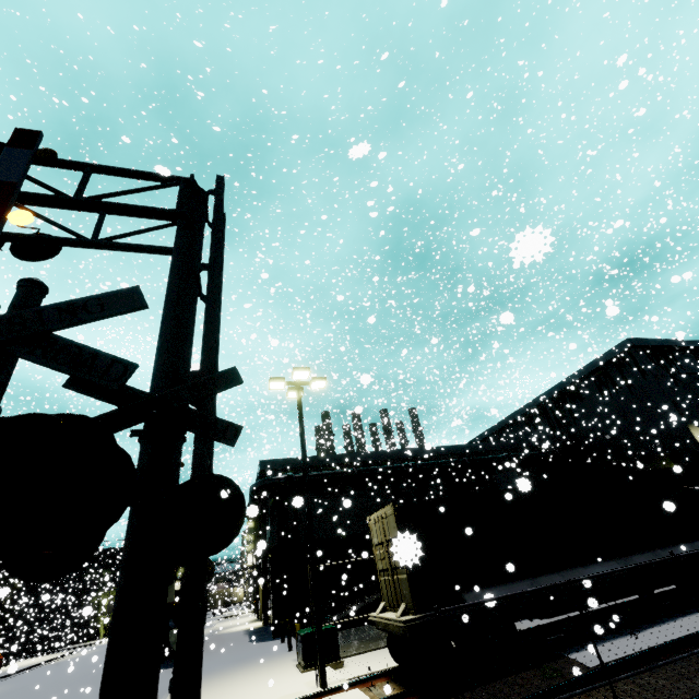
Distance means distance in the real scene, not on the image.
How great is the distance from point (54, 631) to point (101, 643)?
21.0ft

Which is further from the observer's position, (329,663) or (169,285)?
(329,663)

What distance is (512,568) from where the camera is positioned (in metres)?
8.01

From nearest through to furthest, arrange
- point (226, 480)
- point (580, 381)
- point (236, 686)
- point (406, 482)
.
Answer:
1. point (226, 480)
2. point (236, 686)
3. point (406, 482)
4. point (580, 381)

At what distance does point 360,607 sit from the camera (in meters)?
20.5

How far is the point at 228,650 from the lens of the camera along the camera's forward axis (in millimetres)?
19734

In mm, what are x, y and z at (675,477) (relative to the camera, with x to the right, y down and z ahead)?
(12425, 4891, 13320)

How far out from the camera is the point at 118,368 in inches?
106

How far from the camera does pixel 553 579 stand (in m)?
9.94

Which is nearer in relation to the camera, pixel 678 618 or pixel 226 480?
pixel 226 480

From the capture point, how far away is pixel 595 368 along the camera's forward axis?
32562 mm

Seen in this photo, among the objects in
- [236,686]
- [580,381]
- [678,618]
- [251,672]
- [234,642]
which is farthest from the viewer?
[580,381]

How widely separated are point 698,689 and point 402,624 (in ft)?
17.7

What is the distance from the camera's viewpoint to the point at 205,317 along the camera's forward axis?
4.61 meters

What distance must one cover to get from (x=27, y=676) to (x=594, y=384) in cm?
5361

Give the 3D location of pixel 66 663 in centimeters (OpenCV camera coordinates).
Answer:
(-2532, 2805, 3122)

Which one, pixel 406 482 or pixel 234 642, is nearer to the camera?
pixel 234 642

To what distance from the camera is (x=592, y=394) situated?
3388 cm

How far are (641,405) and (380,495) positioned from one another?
23467 millimetres

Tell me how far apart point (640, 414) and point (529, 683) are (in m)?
30.2

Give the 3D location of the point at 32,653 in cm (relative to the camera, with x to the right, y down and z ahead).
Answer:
(-4400, 4218, 4847)

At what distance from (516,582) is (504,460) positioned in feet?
76.0

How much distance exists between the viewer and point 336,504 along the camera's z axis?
87.8 feet
